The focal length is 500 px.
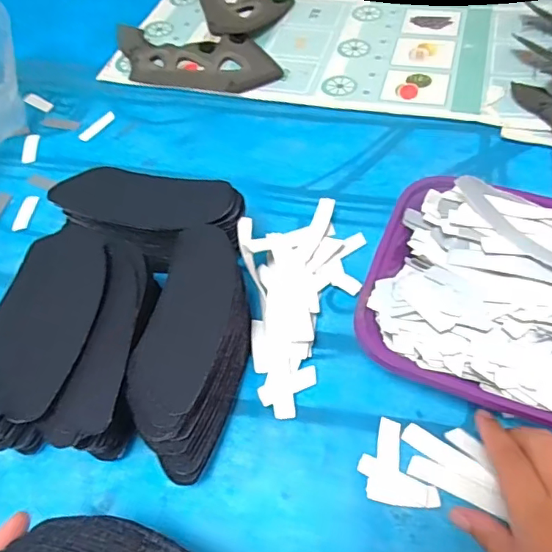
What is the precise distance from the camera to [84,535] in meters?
0.246

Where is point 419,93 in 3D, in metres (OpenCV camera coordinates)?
(0.158, -0.201, 0.550)

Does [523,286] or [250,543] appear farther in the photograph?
[523,286]

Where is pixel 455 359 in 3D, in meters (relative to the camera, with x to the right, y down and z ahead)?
(0.116, 0.054, 0.322)

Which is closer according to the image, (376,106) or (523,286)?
(523,286)

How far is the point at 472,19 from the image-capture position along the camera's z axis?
63.7 cm

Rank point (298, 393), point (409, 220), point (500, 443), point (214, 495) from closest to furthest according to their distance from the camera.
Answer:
1. point (500, 443)
2. point (214, 495)
3. point (298, 393)
4. point (409, 220)

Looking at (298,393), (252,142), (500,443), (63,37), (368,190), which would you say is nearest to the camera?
(500,443)

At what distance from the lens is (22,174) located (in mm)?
536

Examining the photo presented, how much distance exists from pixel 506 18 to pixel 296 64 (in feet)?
0.895

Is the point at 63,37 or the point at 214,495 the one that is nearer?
the point at 214,495

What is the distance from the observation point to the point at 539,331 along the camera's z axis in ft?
1.062

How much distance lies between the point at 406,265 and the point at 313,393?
12.3cm

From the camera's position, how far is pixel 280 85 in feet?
1.906

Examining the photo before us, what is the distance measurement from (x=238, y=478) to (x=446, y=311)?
175 mm

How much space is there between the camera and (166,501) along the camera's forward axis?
320mm

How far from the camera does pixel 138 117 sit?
57.2 cm

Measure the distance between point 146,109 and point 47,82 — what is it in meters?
0.181

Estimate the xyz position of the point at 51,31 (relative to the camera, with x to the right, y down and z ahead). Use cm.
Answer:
(-33.7, -36.5, 74.8)

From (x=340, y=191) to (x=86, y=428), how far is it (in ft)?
0.999

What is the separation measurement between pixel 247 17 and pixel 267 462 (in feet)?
1.949

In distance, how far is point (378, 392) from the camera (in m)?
0.350

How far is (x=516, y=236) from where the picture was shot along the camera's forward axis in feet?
1.166
